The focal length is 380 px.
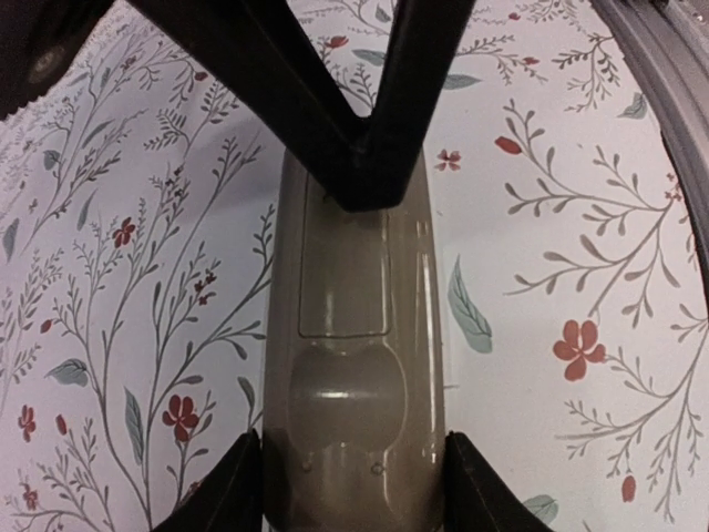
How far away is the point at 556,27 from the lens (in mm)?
161

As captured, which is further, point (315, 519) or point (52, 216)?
point (52, 216)

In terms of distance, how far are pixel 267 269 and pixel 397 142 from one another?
0.070m

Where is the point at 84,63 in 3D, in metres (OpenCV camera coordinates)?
(-0.237, -0.176, 0.248)

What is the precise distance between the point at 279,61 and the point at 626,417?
13.2 cm

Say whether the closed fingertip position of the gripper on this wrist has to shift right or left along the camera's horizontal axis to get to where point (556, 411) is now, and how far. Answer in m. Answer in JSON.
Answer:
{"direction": "right", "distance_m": 0.060}

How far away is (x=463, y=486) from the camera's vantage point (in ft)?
0.238

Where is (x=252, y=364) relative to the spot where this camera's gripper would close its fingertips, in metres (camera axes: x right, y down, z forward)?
(-0.032, -0.019, 0.023)

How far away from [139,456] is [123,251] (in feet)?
0.284

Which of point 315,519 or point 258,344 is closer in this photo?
point 315,519

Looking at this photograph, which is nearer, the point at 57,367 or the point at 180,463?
the point at 180,463

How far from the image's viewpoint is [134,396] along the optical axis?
0.118 meters

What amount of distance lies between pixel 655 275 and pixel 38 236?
0.960 feet

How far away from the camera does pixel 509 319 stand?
108 millimetres

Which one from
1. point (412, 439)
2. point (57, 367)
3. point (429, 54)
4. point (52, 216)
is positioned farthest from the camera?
point (52, 216)

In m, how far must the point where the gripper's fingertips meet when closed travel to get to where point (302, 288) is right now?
0.047

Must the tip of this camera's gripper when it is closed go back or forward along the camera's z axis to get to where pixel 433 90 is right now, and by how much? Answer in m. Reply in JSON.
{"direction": "back", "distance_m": 0.026}

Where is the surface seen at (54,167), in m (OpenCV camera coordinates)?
(-0.191, -0.060, 0.188)

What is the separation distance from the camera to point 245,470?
0.254 ft

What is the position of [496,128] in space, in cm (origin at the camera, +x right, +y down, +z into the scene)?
(5.9, -5.3, 13.8)

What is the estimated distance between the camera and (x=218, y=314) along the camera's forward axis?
0.412 feet

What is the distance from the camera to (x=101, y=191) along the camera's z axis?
0.166 meters

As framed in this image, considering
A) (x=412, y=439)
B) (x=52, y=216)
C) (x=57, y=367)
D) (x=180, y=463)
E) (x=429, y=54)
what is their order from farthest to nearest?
(x=52, y=216) > (x=57, y=367) > (x=180, y=463) > (x=412, y=439) > (x=429, y=54)

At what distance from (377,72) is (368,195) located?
0.102 metres

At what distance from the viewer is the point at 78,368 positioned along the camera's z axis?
0.416 feet

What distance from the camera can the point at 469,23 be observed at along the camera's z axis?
0.169 metres
